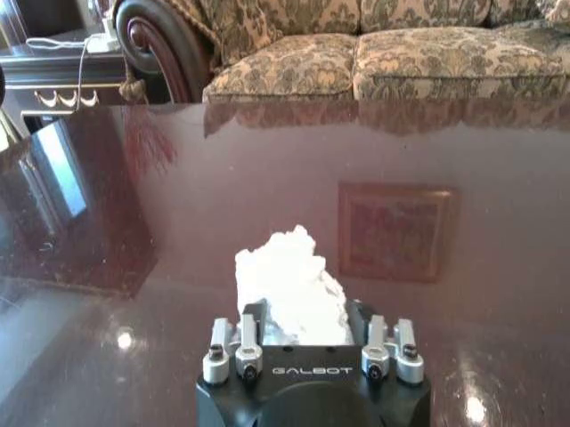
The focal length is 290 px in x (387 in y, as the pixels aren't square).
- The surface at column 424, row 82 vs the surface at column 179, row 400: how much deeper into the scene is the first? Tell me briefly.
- About 644 mm.
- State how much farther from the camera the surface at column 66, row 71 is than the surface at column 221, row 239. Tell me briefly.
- Roughly 930 mm.
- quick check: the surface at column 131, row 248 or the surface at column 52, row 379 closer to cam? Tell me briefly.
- The surface at column 52, row 379 is the nearer one.
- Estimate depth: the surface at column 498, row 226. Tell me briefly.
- It's about 311 mm away.
